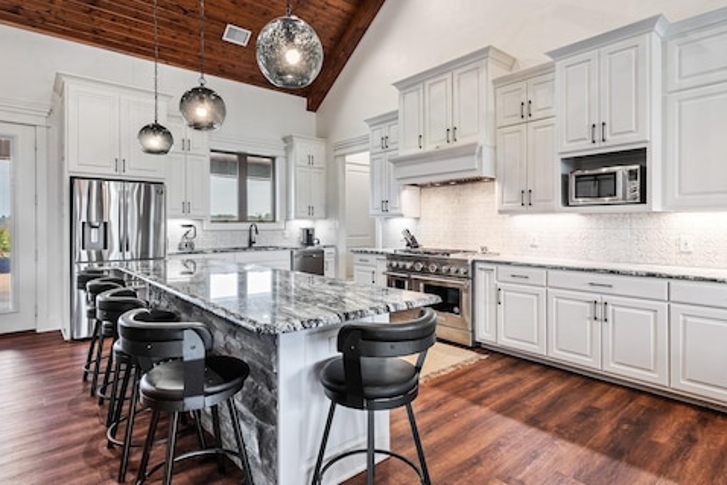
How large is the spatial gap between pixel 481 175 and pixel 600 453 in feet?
8.87

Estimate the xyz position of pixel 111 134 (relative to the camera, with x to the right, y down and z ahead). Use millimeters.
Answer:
(-2843, -1228, 4796)

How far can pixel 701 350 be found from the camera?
286 cm

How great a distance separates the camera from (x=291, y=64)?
2.15 meters

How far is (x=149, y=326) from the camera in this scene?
1634 mm

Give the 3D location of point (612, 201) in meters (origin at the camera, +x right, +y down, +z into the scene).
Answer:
(2.03, -0.34, 3.49)

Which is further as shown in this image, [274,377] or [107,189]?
[107,189]

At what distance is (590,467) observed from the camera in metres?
2.28

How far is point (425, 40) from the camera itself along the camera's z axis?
18.5 ft

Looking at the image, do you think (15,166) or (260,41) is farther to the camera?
(15,166)

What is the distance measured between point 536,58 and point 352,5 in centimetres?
300

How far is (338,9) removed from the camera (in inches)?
239

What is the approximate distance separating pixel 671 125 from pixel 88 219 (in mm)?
5512

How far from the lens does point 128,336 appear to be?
5.51 ft

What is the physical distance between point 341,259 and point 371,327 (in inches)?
212

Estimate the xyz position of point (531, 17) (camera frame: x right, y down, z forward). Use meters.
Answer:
(1.78, -2.39, 4.46)

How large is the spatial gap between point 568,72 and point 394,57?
301 cm

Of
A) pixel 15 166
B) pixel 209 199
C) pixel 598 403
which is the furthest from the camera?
pixel 209 199

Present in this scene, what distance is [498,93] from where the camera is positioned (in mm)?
4328

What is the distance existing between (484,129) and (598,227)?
143cm

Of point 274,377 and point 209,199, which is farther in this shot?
point 209,199

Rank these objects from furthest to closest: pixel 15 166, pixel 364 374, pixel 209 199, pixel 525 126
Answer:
pixel 209 199, pixel 15 166, pixel 525 126, pixel 364 374

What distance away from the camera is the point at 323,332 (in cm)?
204
